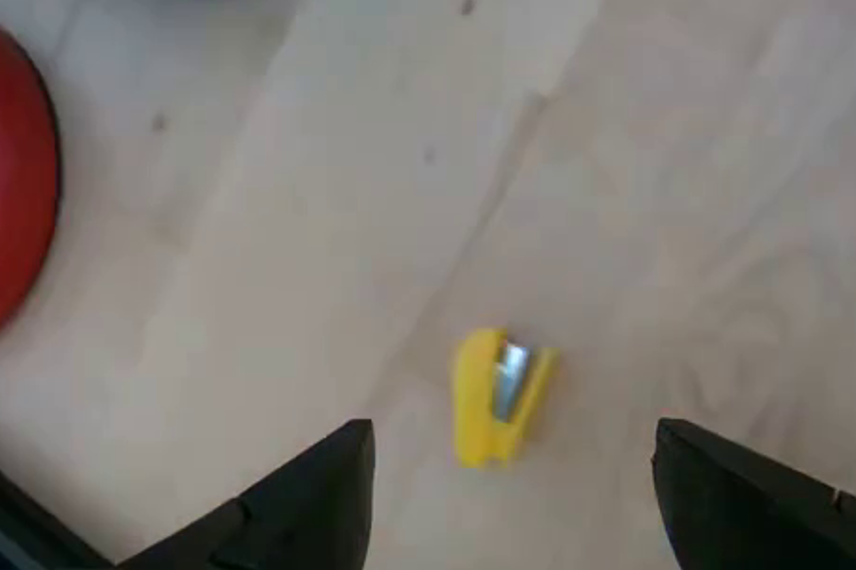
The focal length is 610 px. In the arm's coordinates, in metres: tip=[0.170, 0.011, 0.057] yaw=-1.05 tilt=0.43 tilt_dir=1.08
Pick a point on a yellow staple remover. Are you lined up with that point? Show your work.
Yellow staple remover: at (500, 395)
Spot straight below the gripper: (542, 402)
Error right in the image ≈ -0.010 m
Error up in the image ≈ 0.002 m
Image right, in the arm's axes = (cos(yaw), sin(yaw)) = (cos(-1.05), sin(-1.05)) = (0.498, -0.867)
Image up, in the arm's axes = (-sin(yaw), cos(yaw)) = (0.867, 0.498)
Move = error right · image right + error up · image up = -0.010 · (0.498, -0.867) + 0.002 · (0.867, 0.498) = (-0.003, 0.010) m
Target = tip + move = (0.170, 0.011) + (-0.003, 0.010) = (0.167, 0.021) m
Length of the move = √((-0.003)² + 0.010²) = 0.010 m
Lined up (within 0.02 m)? 0.010 < 0.02, so yes
